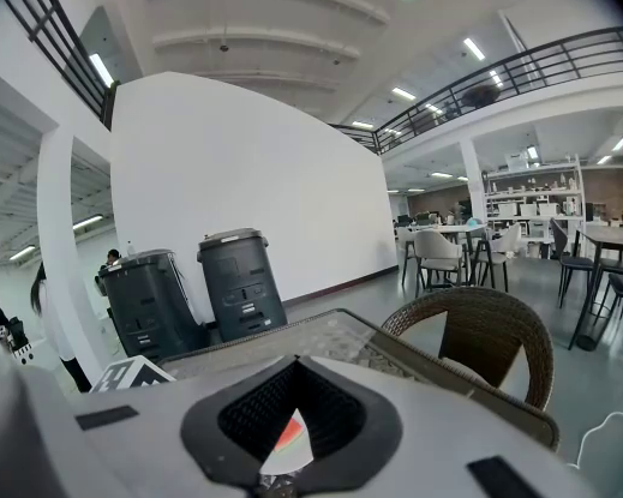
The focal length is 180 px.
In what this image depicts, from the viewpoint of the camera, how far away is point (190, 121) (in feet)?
5.42

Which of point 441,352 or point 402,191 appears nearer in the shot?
point 441,352

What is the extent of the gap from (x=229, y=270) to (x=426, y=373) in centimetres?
133.9

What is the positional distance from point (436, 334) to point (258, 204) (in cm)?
197.1

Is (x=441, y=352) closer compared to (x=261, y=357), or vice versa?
(x=261, y=357)

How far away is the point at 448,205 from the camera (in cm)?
595.1

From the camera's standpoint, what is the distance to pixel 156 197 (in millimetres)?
1527

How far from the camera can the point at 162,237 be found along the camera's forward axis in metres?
1.54

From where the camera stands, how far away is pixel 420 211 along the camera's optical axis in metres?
6.99

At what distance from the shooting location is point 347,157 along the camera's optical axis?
261.1cm

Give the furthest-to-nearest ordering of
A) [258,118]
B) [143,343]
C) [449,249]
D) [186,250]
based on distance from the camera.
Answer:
[258,118], [186,250], [449,249], [143,343]

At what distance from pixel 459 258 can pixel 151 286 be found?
2.52 metres

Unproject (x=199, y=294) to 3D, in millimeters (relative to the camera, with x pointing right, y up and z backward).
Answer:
(-1189, -473, -1686)

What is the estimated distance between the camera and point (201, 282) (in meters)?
1.70

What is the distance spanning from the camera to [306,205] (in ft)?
7.42

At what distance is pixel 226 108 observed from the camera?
72.19 inches

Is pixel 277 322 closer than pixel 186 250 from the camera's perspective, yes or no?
Yes

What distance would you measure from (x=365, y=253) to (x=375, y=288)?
1.873ft

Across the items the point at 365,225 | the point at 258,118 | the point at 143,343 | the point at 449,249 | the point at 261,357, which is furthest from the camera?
the point at 365,225

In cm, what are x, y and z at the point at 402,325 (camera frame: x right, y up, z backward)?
(32.0, -26.0, -56.2)

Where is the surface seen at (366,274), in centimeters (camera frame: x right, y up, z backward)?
(84.6, -37.8, -269.8)

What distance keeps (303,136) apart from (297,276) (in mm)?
1887

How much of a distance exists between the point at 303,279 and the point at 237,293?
101.7 centimetres
